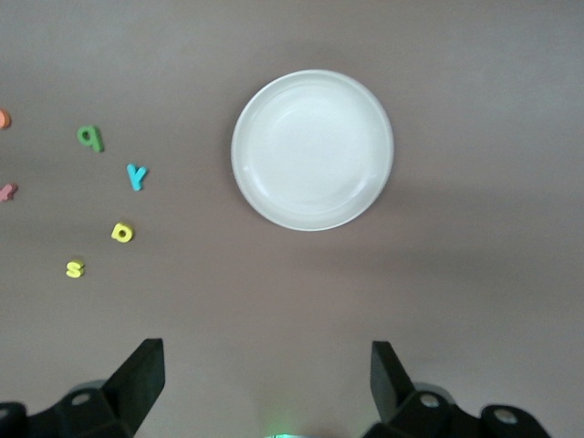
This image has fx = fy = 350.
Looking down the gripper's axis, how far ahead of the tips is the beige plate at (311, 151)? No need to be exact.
31 cm

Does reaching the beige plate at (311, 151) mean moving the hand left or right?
right

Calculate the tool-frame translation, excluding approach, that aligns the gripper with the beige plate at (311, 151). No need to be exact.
4 cm to the right / 11 cm up

